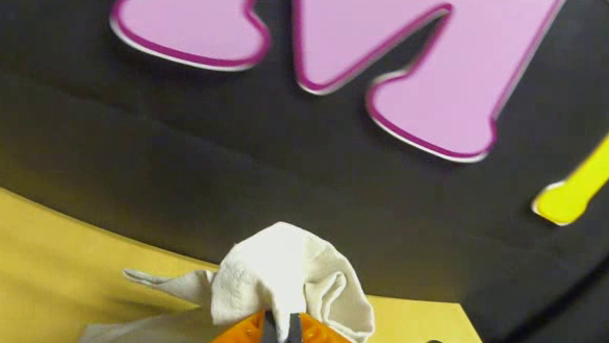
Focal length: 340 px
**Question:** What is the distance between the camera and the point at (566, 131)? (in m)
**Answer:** about 0.281m

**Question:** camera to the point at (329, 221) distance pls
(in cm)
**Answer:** about 35.6cm

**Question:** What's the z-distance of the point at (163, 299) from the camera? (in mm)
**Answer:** about 372mm

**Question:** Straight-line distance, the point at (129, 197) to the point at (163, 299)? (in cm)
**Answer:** about 15.9cm

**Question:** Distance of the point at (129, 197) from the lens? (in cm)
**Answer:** about 33.8cm

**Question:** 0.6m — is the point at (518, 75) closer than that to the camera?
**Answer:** yes

